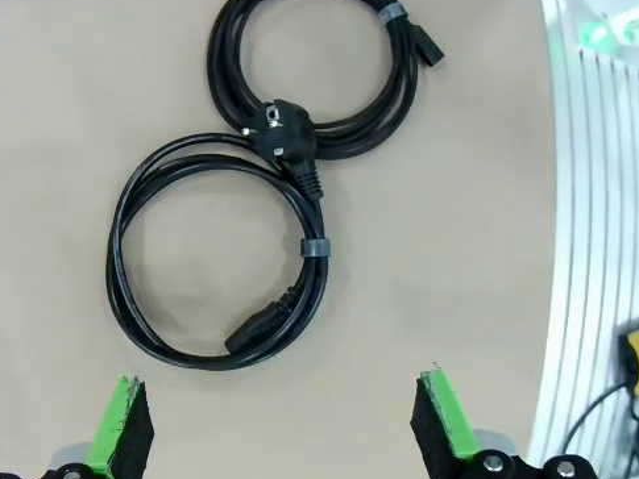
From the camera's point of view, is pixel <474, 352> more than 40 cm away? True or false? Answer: False.
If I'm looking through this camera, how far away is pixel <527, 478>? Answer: Approx. 10 cm.
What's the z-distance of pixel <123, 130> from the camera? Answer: Approx. 31 cm.
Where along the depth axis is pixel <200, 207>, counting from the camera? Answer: Approx. 32 cm.
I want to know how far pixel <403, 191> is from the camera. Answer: Approx. 34 cm.
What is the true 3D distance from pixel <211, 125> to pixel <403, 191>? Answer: Approx. 14 cm.
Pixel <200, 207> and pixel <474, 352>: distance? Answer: Approx. 23 cm.
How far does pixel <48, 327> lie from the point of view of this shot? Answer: Approx. 30 cm.
